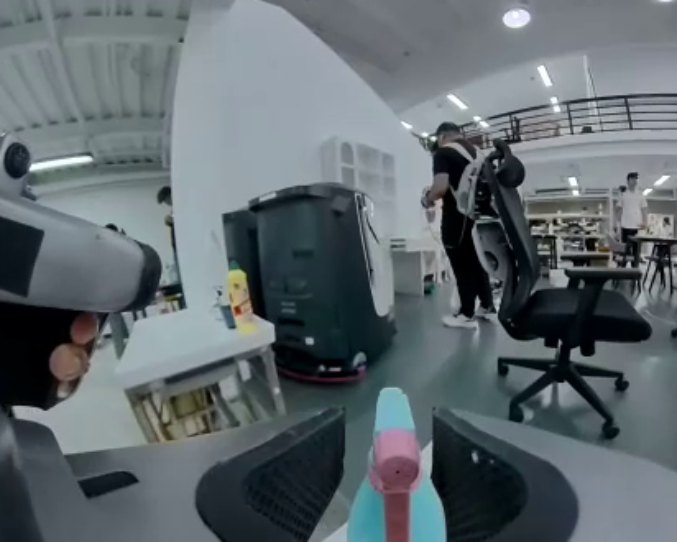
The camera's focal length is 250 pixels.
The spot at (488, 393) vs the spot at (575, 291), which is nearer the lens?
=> spot at (575, 291)
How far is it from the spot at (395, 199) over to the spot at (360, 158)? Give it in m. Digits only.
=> 0.68
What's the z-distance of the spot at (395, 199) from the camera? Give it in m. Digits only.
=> 2.93
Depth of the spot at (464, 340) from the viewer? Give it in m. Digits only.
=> 1.50
